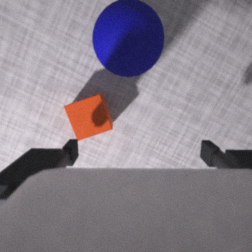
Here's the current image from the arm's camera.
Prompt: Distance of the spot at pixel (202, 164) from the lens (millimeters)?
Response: 214 millimeters

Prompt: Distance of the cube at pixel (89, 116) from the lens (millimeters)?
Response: 166 millimeters

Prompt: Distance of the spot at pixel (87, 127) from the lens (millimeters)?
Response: 168 millimeters

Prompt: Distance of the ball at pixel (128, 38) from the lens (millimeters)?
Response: 132 millimeters

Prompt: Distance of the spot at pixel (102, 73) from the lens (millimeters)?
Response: 190 millimeters

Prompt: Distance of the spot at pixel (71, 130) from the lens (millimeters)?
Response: 199 millimeters

